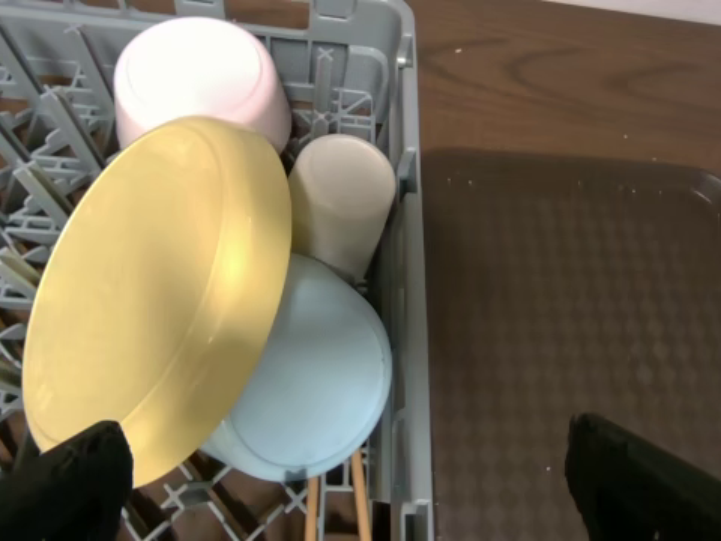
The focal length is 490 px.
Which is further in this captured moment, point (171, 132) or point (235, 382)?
point (171, 132)

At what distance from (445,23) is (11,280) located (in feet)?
1.41

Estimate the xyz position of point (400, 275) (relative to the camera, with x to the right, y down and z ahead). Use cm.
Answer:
(2.1, 0.3, 26.3)

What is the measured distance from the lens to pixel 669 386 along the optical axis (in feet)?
1.17

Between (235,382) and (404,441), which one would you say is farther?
(404,441)

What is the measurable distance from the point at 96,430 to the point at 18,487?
0.78 inches

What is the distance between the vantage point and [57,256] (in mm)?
256

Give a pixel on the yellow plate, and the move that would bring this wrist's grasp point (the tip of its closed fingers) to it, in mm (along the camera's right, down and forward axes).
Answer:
(159, 293), offset (-76, -25, 97)

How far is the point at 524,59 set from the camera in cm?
47.4

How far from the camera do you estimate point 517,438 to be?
12.90 inches

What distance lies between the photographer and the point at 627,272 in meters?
0.39

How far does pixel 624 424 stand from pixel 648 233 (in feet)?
0.54

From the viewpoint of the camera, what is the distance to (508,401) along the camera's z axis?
33.7 centimetres

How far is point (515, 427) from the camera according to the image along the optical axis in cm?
33.0

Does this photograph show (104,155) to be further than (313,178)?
Yes

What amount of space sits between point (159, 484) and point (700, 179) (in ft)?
1.60

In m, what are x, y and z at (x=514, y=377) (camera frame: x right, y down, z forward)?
(0.107, 0.075, 0.344)

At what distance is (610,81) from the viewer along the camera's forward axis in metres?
0.48
